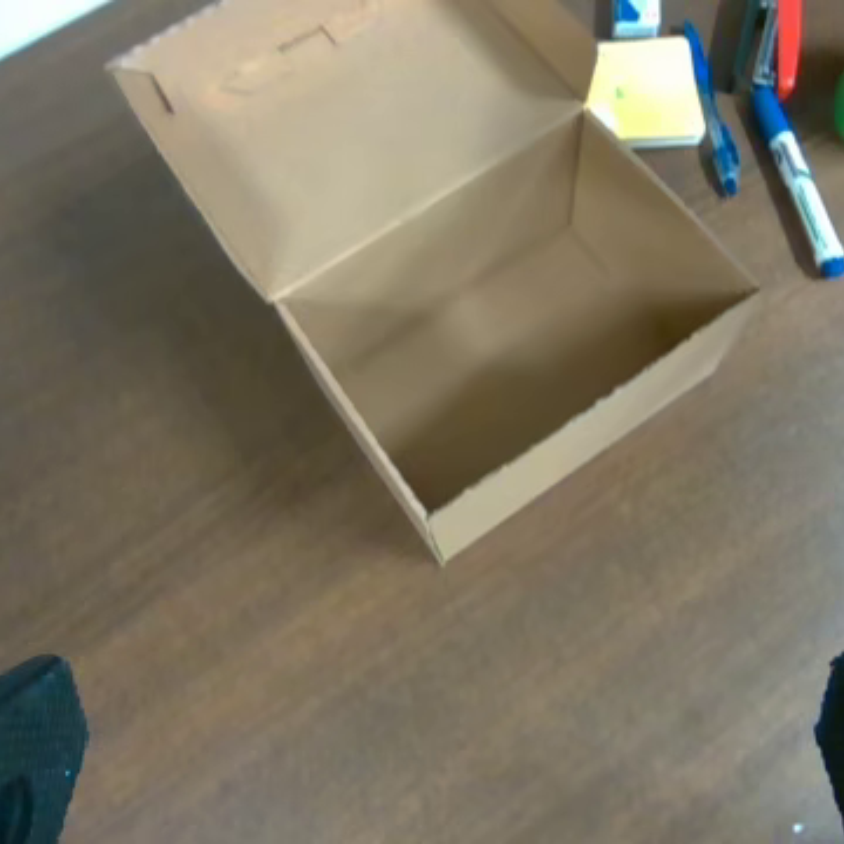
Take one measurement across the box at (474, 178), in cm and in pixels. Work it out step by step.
Physical size: about 18.8 cm
Edges: (277, 313), (583, 104)
Apparent size = sqrt((583 - 277)^2 + (313 - 104)^2) = 371 px
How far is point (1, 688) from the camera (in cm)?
8.1
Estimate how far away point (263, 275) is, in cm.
36.6
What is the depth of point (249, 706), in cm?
39.6
